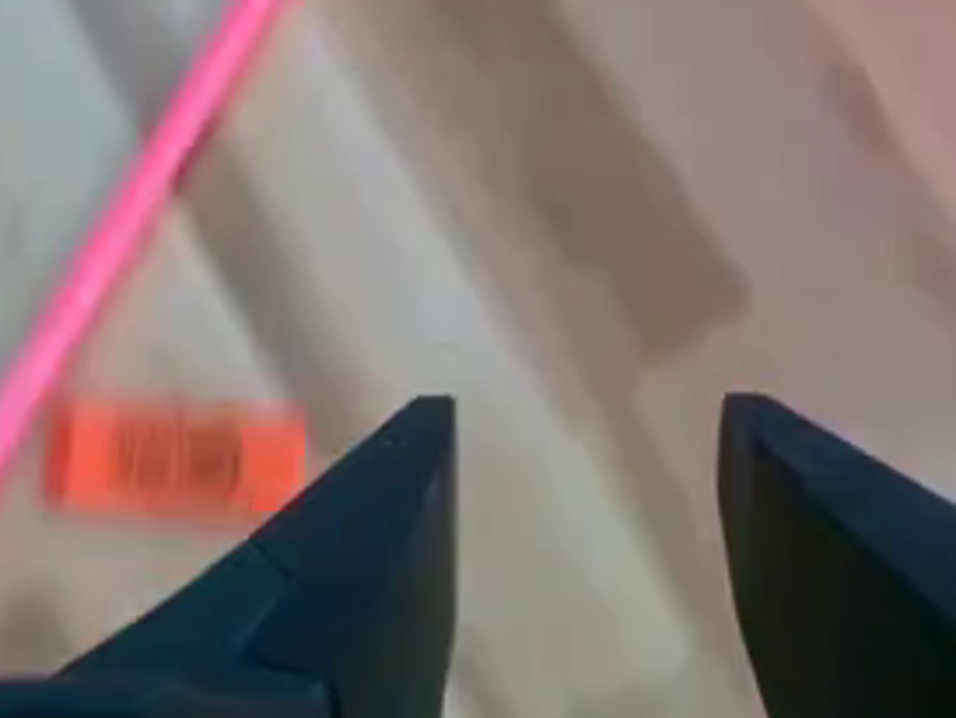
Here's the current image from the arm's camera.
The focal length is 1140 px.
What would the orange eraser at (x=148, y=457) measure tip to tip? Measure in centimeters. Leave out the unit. 4.9
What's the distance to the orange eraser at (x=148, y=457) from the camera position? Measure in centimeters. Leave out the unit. 21.6
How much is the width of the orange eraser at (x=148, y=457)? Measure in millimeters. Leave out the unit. 21
